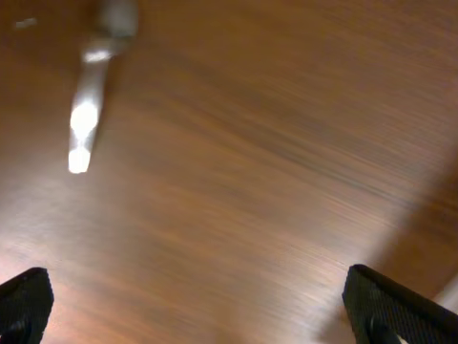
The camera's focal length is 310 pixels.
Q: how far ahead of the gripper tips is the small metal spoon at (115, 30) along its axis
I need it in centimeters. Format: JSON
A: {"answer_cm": 16.5}
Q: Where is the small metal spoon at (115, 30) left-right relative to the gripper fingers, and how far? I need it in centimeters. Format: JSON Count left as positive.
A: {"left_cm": 5.8}
